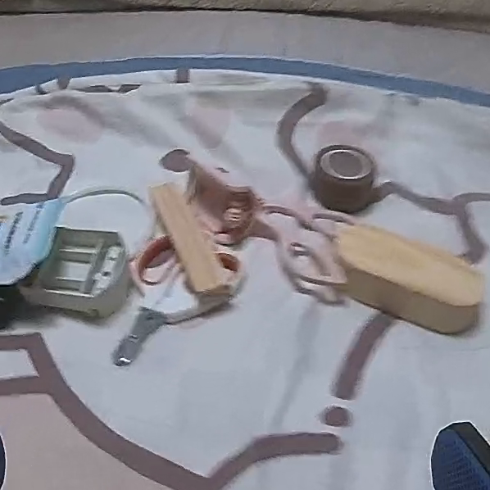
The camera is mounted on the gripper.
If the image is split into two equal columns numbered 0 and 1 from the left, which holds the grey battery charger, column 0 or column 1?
column 0
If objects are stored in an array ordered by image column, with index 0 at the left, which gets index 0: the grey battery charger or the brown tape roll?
the grey battery charger
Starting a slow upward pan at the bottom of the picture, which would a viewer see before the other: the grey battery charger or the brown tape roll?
the grey battery charger
